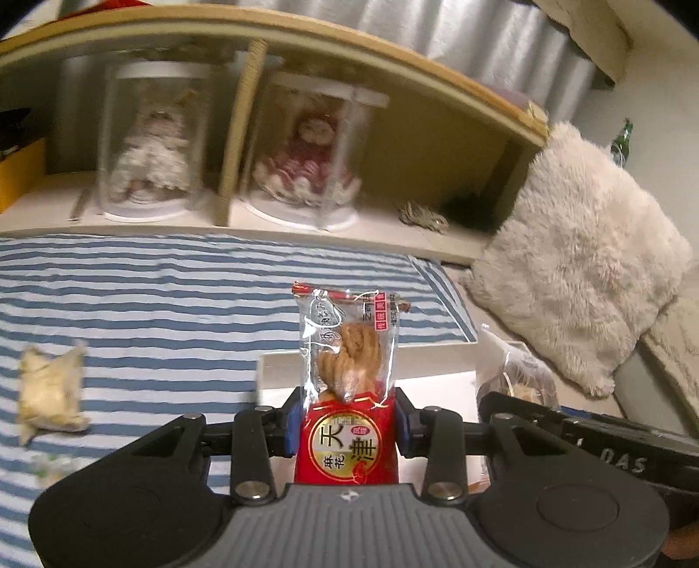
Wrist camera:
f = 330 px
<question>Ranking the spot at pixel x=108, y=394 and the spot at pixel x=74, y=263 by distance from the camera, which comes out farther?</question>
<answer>The spot at pixel x=74, y=263</answer>
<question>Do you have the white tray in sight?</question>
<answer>Yep</answer>
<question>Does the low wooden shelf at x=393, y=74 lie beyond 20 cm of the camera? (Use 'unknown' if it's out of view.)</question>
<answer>Yep</answer>
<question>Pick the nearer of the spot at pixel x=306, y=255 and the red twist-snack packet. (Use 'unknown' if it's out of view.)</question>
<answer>The red twist-snack packet</answer>
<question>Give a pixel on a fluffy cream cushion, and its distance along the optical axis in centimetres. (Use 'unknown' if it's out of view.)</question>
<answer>x=581, y=262, 39 cm</answer>
